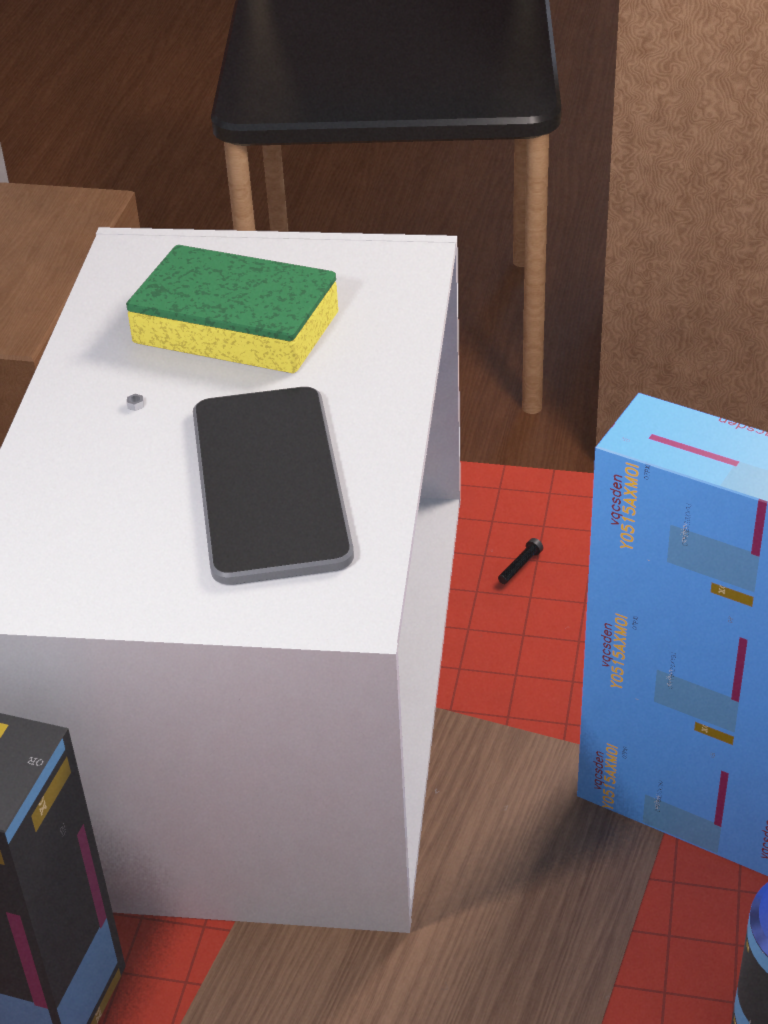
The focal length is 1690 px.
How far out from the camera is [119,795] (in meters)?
0.939

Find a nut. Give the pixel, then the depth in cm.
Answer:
(135, 402), 100.0 cm

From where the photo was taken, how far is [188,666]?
864 mm

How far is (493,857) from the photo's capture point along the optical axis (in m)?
1.032

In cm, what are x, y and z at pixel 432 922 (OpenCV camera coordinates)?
(2.9, 24.2, 99.8)

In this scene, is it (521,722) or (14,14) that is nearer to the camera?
(521,722)

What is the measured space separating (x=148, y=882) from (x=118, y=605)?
0.203 m

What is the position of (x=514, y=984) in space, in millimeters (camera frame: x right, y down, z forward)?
(74, 269, 964)

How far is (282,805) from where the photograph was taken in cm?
92.9

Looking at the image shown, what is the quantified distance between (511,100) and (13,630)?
141.9 cm

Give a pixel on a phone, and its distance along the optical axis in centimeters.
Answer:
(270,486), 93.2 centimeters

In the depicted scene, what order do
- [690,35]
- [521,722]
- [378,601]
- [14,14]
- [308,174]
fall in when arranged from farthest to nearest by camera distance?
1. [14,14]
2. [308,174]
3. [690,35]
4. [521,722]
5. [378,601]

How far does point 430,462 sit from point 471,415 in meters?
1.134

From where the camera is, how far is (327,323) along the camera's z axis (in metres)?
1.056

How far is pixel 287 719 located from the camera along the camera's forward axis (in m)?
0.882

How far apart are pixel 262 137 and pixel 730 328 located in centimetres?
62.9

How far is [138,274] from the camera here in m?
1.116

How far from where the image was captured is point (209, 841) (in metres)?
0.957
